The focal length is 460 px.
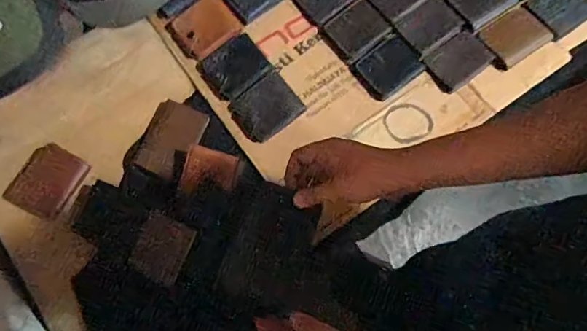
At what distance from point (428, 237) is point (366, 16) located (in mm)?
793

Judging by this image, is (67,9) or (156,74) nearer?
(67,9)

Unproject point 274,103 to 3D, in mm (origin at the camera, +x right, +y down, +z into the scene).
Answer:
(-35, -117, 870)

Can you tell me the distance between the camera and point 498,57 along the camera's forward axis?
881 mm

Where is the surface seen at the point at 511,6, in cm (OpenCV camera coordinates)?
(42.6, -31.0, 90.6)

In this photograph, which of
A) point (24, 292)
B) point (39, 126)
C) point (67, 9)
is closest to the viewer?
point (67, 9)

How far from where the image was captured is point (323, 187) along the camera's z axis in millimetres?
537

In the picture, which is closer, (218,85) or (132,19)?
(132,19)

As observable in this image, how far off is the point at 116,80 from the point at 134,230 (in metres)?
0.310

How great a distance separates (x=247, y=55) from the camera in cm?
87.9

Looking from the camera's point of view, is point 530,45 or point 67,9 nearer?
point 67,9

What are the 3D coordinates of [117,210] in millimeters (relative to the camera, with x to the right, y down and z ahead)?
(-313, 80, 825)

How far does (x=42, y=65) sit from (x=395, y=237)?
1.085m

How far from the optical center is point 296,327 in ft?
1.634

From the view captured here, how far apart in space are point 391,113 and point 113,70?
0.550 meters

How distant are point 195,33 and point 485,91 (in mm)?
560

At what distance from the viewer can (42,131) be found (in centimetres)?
88.1

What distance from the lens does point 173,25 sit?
0.887m

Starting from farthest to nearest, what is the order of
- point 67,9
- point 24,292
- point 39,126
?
point 39,126
point 24,292
point 67,9

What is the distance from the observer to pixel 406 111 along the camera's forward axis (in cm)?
86.2

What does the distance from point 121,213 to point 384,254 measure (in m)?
0.854

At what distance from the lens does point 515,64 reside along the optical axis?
34.64 inches

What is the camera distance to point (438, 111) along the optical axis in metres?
0.865
